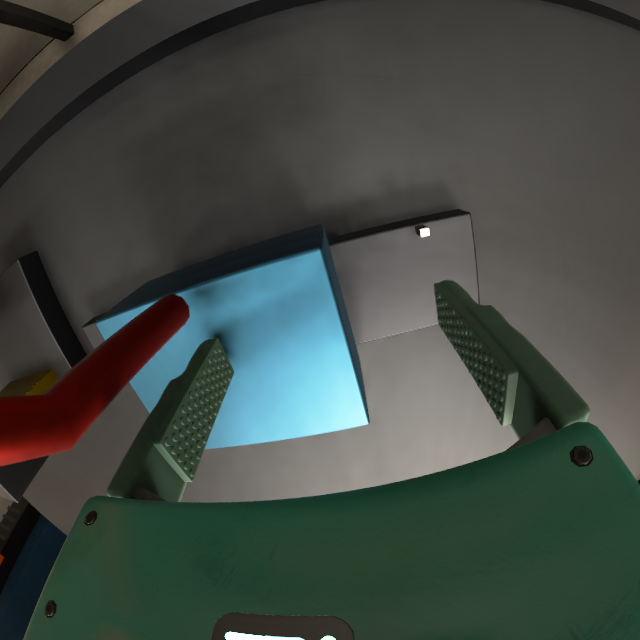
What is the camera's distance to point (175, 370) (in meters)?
0.164

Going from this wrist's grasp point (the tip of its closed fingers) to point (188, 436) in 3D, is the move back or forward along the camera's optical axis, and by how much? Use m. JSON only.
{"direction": "back", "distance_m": 0.043}

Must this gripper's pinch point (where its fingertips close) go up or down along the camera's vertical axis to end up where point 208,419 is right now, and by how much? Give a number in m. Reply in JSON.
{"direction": "down", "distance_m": 0.036}

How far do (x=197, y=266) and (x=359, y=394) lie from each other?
12.8 centimetres

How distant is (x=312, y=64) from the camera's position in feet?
0.542

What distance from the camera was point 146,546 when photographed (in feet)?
0.130

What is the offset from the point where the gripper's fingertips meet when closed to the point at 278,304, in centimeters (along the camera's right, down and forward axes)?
(-2.3, -1.3, 0.0)

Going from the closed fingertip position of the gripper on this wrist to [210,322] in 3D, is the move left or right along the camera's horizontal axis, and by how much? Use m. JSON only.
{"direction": "left", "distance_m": 0.058}

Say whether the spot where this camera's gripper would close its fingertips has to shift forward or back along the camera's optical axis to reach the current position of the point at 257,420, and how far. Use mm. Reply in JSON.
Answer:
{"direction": "forward", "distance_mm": 33}

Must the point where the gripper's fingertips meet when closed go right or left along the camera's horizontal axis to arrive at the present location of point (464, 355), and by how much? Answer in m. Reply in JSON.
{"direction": "right", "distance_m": 0.052}

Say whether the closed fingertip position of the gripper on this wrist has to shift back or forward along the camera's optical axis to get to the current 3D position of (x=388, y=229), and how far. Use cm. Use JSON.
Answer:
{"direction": "forward", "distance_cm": 5.2}

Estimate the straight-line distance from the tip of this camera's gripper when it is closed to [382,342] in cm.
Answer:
12.5

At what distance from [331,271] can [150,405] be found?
5.60 inches

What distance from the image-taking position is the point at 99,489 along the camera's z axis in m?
0.408

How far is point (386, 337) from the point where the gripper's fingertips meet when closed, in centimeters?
12.3

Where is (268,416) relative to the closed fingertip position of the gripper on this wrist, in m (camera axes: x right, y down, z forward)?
(-0.034, 0.051, 0.031)

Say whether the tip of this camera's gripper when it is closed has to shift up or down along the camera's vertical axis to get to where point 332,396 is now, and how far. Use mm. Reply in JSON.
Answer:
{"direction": "down", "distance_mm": 37}

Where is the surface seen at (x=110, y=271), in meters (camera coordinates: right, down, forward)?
(-0.186, -0.043, 0.233)

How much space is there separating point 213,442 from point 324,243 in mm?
145

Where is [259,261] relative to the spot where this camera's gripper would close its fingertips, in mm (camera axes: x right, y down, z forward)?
(-31, -33, -4)
